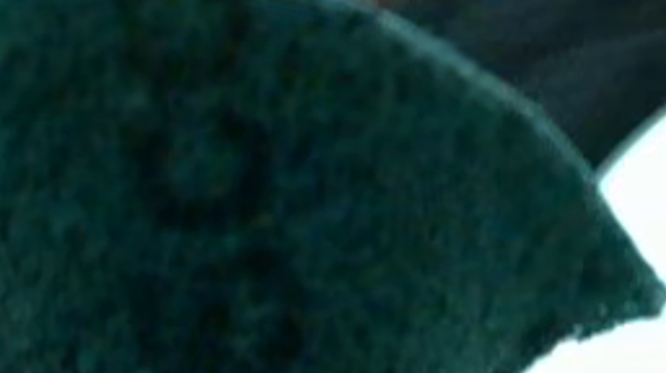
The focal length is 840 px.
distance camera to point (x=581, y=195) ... 72 mm
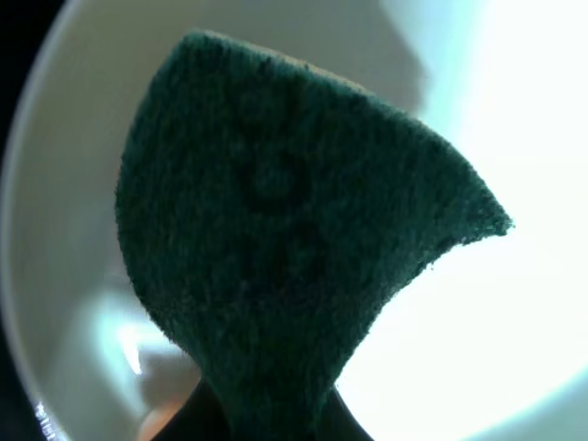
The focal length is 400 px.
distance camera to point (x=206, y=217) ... 66 mm
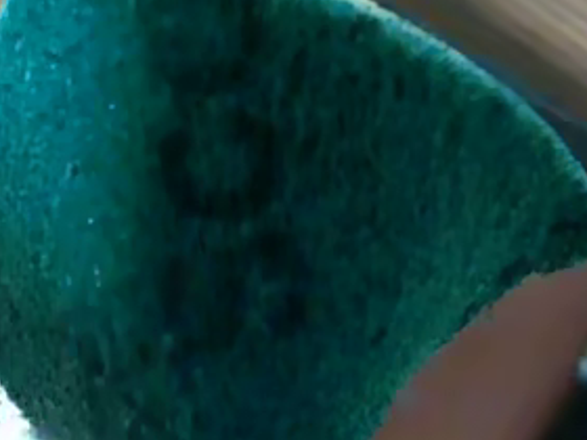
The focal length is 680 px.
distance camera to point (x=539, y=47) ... 288 mm
